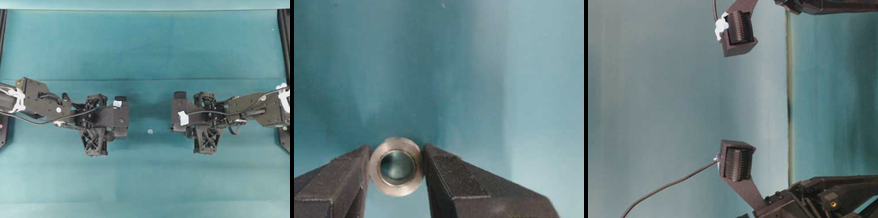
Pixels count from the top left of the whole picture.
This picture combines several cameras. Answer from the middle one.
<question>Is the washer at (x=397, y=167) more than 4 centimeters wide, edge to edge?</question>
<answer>Nope</answer>
